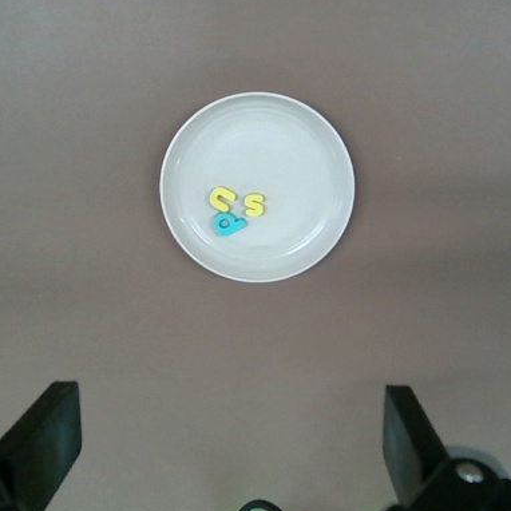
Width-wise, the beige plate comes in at 0.199 meters.
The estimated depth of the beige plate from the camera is 0.535 meters.
